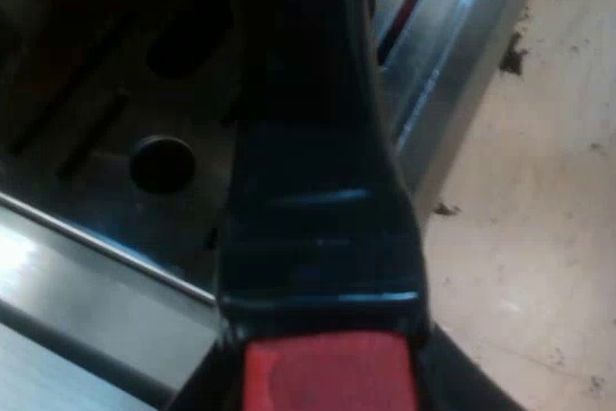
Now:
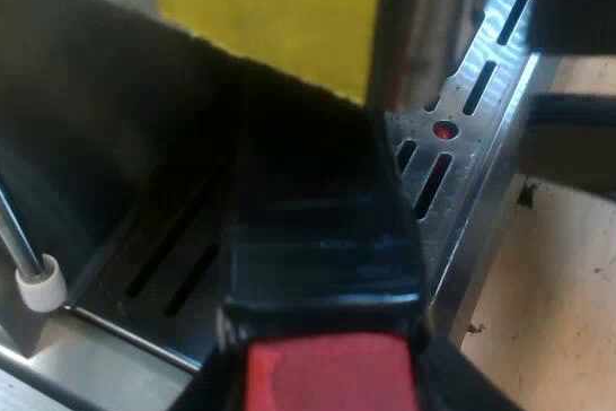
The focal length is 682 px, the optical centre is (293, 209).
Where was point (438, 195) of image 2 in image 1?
[402, 41]
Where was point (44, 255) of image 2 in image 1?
out of view
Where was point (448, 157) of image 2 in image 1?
out of view
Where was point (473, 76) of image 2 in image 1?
out of view
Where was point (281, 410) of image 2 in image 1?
moved
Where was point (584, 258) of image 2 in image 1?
[581, 132]
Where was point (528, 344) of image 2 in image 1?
[510, 228]
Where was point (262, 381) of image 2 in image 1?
moved
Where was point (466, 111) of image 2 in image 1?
out of view
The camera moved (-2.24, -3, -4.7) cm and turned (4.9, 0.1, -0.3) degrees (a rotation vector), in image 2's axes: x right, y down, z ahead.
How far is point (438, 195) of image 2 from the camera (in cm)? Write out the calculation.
In image 1: (402, 41)
Lens distortion: small
With the camera's turn undone = (402, 41) rotated by (-4.9, -0.1, 0.3) degrees = (400, 102)
Disparity in y = 102 − 195 = -93 px
Pixels from centre = 102 − 209 = -107 px
Depth = (focal length × move down − pixels from centre × move ahead) ÷ disparity = (682 × (-3) − (-107) × (-4.7)) ÷ (-93) = (-2046 − 502.9) ÷ (-93) = -2548.9 ÷ (-93) = 27.4 cm
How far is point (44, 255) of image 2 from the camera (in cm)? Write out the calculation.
In image 1: out of view, so can't triangulate
Estimated depth ≈ 20.9 cm
